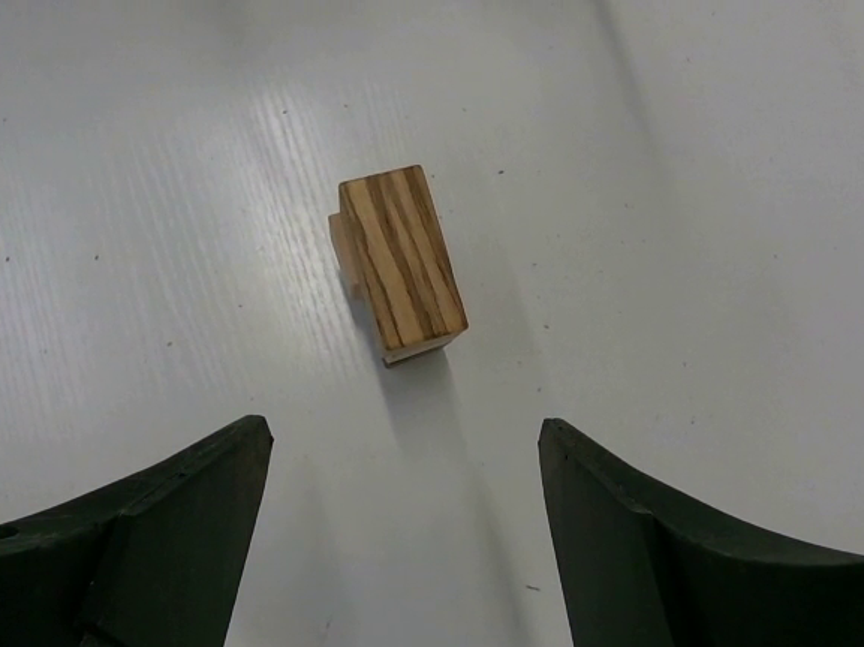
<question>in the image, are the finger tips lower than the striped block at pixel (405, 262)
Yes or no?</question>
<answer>Yes.</answer>
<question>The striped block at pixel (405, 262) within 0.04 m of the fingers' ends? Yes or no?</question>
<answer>No.</answer>
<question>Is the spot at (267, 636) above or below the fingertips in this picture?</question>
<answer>Below.</answer>
